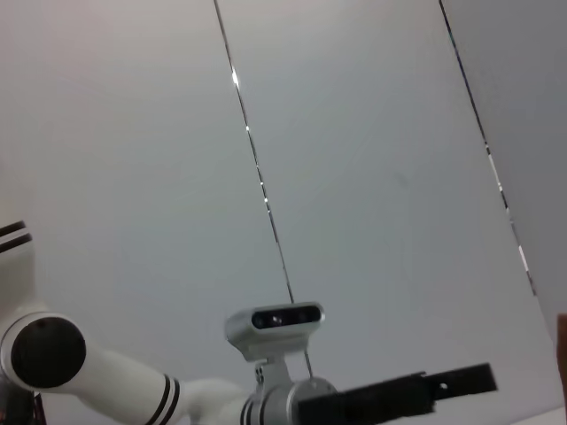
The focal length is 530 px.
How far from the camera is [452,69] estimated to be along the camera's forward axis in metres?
0.903

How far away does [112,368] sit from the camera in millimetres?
462

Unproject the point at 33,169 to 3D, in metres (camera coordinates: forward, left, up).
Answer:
(0.816, 0.386, 0.067)

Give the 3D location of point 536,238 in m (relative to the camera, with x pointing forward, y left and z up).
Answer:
(0.807, -0.368, -0.037)

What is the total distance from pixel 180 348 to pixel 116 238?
19.1 cm

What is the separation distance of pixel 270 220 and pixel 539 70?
0.436 metres

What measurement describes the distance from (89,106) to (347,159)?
414 mm

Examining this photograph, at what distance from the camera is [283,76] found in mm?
883

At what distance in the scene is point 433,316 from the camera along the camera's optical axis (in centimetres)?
84.9

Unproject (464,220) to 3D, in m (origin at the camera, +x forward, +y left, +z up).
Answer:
(0.868, -0.282, -0.012)

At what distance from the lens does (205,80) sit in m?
0.868

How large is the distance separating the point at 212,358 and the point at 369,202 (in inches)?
13.58

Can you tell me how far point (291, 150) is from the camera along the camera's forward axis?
0.868m

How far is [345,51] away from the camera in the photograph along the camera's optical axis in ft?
2.945

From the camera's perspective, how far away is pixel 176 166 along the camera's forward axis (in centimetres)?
84.3

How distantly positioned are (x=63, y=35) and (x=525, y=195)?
753 millimetres

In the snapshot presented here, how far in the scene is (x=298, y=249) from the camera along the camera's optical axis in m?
0.847

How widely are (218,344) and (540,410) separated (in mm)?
510
